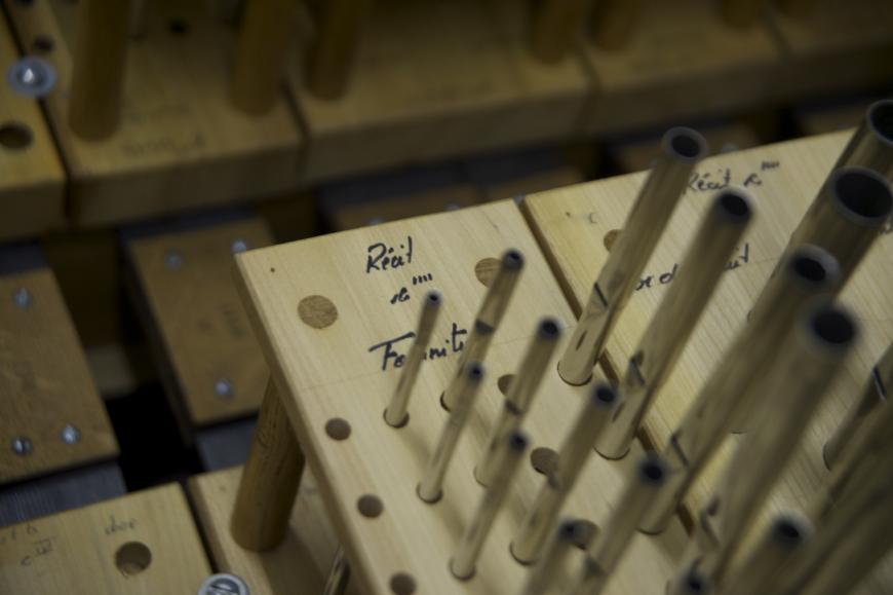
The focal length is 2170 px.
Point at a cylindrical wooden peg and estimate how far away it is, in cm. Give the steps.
Location: (267, 479)
Opposite edges: (257, 551), (271, 380)
Apparent span = √((271 - 257)² + (551 - 380)²) = 172 px
Actual span ≈ 7.7 cm
Distance from the camera = focal length · actual span / apparent span = 2170 · 7.7 / 172 = 97.1 cm
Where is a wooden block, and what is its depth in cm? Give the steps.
Location: (203, 315)
Opposite edges: (185, 229), (224, 418)
Apparent span = √((224 - 185)² + (418 - 229)²) = 193 px
Actual span ≈ 10.5 cm
Distance from the camera = focal length · actual span / apparent span = 2170 · 10.5 / 193 = 118.1 cm
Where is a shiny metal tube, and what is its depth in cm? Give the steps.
Location: (739, 373)
Opposite edges: (643, 529), (819, 248)
Apparent span = √((819 - 643)² + (529 - 248)²) = 332 px
Actual span ≈ 11.9 cm
Distance from the camera = focal length · actual span / apparent span = 2170 · 11.9 / 332 = 77.8 cm
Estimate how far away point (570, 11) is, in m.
1.267
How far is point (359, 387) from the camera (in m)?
0.868
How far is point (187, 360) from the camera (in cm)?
116.0
